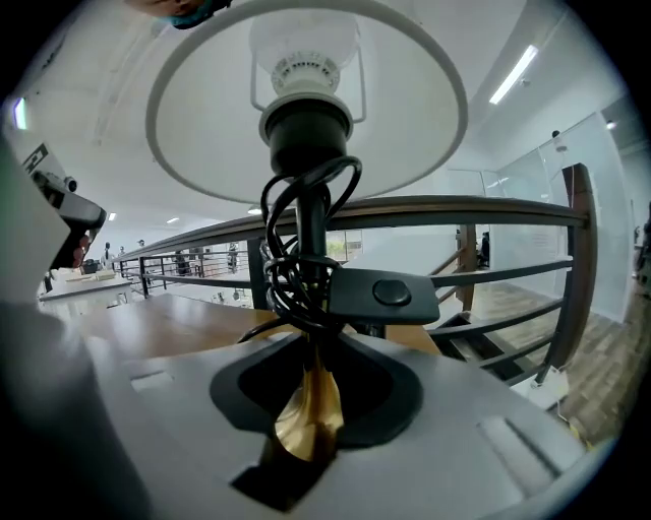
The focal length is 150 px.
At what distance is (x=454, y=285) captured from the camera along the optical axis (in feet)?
1.200

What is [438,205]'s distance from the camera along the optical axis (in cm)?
33.6
